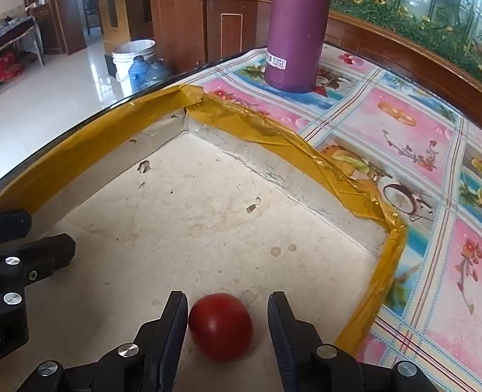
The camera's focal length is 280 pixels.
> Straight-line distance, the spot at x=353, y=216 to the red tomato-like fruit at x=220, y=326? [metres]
0.101
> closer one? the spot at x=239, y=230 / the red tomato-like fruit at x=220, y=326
red tomato-like fruit at x=220, y=326
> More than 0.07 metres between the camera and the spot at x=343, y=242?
Yes.
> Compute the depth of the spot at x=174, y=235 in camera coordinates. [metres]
0.162
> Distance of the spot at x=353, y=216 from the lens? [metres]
0.157
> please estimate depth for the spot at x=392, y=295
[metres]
0.145
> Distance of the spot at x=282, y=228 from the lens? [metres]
0.169
